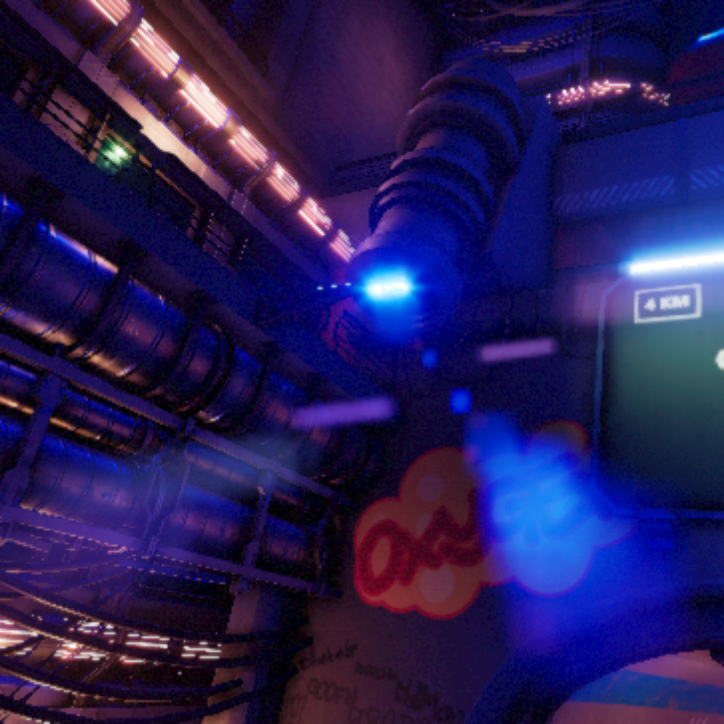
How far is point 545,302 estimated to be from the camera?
615 inches

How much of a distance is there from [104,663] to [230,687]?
2.90 meters

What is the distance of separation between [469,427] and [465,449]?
58cm

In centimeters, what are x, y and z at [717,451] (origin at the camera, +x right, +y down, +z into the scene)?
(699, 176, 1168)

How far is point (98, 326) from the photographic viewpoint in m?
10.3

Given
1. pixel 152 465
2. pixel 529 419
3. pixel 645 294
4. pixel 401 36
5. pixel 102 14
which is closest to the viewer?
pixel 152 465

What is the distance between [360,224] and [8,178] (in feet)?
48.3

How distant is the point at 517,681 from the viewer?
13.9 m

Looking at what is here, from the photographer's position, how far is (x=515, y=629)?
42.6 ft

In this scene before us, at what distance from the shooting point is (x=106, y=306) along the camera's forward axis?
33.9ft

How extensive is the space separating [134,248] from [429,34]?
3349 cm

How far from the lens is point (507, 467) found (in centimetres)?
1466

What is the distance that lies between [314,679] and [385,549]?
3.36 meters

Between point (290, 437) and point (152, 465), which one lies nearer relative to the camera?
point (152, 465)

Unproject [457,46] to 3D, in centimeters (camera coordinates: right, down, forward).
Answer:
(601, -1901, 3857)

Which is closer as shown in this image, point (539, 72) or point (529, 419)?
point (529, 419)

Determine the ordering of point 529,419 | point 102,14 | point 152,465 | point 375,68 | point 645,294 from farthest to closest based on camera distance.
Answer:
point 375,68
point 102,14
point 529,419
point 645,294
point 152,465

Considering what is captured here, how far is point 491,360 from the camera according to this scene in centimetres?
1620

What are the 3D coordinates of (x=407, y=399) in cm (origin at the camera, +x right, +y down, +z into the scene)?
(133, 103, 1709)

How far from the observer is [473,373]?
16309 millimetres

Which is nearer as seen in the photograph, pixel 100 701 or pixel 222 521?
pixel 222 521

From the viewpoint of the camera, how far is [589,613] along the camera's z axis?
12477mm

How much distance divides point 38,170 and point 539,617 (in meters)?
11.8
